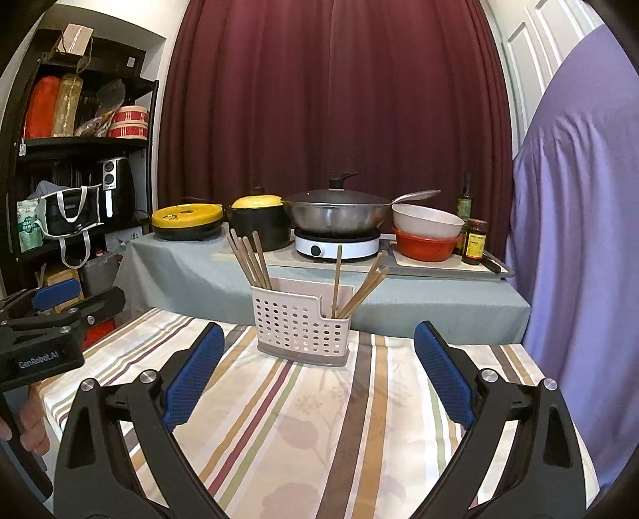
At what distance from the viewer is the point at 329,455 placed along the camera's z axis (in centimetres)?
24.9

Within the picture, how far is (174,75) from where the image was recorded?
3.024 feet

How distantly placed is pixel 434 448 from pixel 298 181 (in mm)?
1086

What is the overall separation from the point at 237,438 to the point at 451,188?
1117 mm

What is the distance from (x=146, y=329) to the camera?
0.495 m

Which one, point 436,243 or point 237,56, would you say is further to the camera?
point 237,56

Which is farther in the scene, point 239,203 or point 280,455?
point 239,203

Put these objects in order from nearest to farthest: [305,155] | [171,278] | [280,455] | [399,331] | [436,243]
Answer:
[280,455] → [399,331] → [436,243] → [171,278] → [305,155]

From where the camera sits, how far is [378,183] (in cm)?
100.3

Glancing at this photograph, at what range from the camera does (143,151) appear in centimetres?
95.0

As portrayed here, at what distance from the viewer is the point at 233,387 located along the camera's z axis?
1.208ft

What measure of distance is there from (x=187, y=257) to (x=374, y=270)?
62.2cm

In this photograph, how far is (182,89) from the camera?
3.175ft

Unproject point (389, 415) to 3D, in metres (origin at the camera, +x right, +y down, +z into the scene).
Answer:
(0.107, 0.246, 0.315)

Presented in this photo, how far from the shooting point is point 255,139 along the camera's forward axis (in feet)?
3.530

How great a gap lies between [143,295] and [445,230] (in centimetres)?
102.1

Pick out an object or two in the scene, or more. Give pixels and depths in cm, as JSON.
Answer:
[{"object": "pale perforated utensil holder", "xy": [302, 327], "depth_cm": 43.1}, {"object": "striped tablecloth", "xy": [320, 419], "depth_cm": 31.3}]

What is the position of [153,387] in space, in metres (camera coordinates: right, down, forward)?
(-0.058, 0.046, 0.062)
